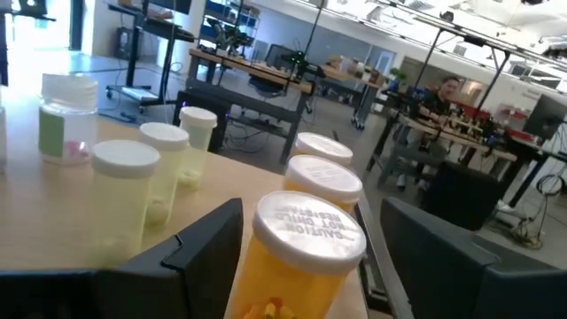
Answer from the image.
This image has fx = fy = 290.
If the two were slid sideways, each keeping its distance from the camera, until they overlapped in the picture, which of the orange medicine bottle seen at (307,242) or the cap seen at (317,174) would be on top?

the orange medicine bottle

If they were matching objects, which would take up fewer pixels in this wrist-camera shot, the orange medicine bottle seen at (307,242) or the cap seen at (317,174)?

the cap

